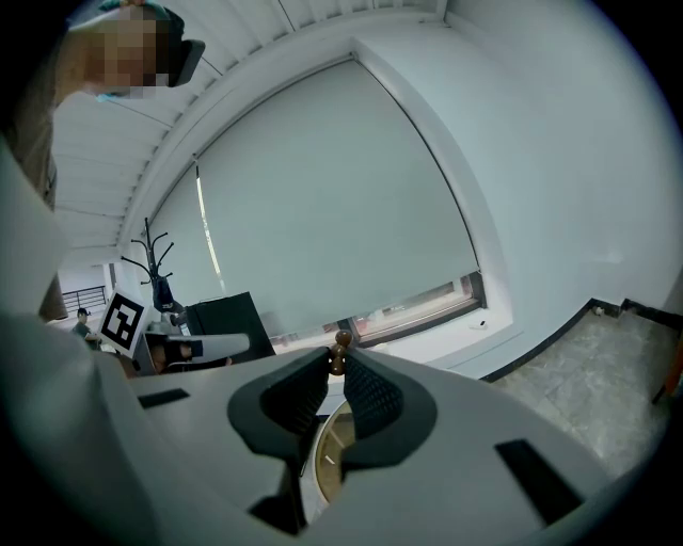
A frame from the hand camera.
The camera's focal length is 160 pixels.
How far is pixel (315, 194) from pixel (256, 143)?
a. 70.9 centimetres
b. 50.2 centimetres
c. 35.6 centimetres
a.
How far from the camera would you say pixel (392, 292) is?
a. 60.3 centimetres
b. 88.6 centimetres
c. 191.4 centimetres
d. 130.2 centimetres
b.
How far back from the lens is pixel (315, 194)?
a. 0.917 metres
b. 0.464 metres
a.
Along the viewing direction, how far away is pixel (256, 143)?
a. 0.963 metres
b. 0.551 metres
a.
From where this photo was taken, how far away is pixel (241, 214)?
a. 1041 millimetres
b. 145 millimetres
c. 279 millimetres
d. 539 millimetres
a.
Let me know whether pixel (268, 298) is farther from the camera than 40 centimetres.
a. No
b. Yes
b.
